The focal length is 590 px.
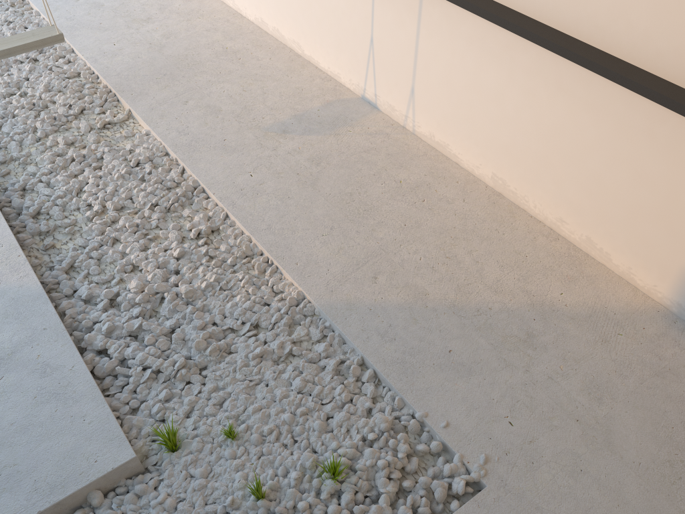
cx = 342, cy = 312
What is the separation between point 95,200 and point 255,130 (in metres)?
0.88

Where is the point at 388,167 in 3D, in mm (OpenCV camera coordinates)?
(227, -708, 2883)

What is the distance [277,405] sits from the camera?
2041mm

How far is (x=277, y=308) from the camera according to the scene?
234 cm

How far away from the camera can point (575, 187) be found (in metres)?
2.38

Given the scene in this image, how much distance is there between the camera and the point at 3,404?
1954 millimetres

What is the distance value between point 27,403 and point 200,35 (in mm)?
2787

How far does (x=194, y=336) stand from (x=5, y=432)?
0.68 m

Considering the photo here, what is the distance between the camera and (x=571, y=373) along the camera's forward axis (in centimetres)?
209

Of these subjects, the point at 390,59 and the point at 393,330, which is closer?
the point at 393,330

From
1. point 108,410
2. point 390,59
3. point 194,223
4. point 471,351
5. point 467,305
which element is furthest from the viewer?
point 390,59

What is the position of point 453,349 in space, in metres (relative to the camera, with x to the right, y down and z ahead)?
(0.41, 0.13, 2.16)

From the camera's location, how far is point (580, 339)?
219 cm

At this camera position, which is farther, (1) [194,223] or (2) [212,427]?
(1) [194,223]

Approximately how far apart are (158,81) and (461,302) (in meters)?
2.29

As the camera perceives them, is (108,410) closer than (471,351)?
Yes

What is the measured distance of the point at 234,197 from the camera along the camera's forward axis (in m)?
2.74

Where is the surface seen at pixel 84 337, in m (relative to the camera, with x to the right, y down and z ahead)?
(-0.95, 0.09, 2.18)

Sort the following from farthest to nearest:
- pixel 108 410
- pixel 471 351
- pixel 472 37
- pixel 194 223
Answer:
pixel 194 223 → pixel 472 37 → pixel 471 351 → pixel 108 410

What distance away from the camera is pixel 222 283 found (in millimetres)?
2409

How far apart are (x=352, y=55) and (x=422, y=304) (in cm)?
164

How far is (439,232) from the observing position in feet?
8.46

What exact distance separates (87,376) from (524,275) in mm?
1698
